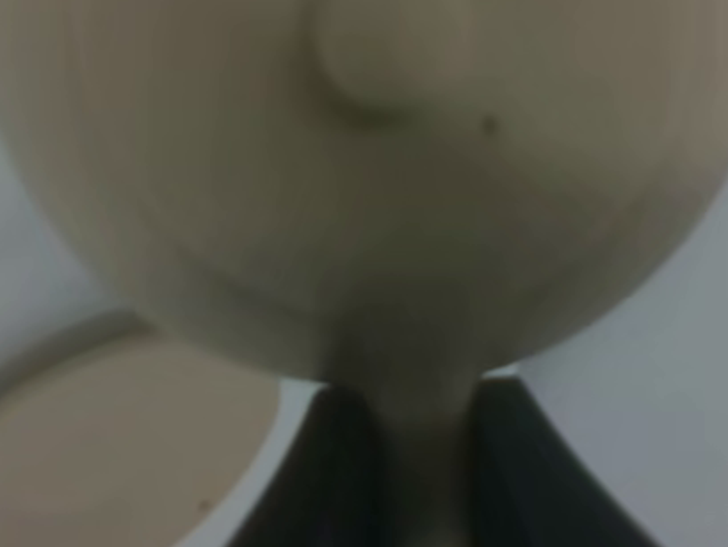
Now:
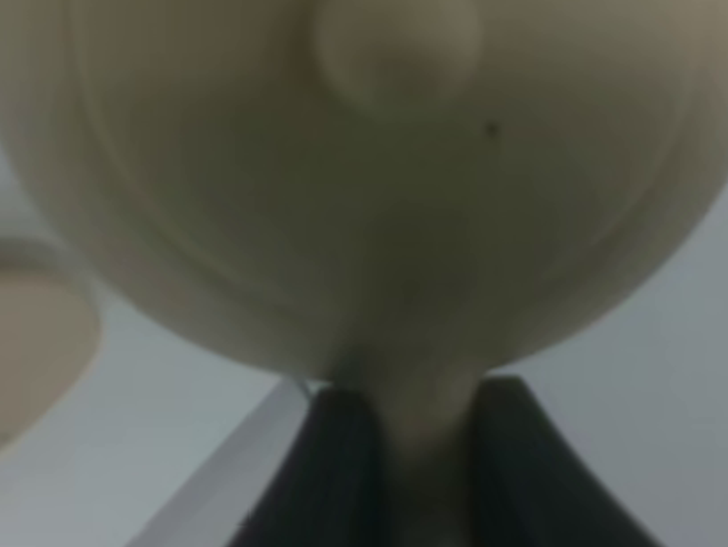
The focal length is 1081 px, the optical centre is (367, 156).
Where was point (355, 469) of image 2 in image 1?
on the gripper
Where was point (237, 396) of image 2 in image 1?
hidden
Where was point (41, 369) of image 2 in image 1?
[228, 429]
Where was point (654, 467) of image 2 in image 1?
out of view
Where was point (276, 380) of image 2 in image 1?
hidden
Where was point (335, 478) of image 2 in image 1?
on the gripper
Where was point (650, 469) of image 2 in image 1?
out of view
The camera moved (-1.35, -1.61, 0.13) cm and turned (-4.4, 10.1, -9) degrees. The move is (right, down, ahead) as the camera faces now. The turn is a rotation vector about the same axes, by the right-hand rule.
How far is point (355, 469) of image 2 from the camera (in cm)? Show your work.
Match in image 1: it moves with the camera, so can't triangulate
Depth ≈ 9.7 cm
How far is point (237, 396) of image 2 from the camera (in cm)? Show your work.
Match in image 1: hidden, so can't triangulate
Depth ≈ 43.1 cm
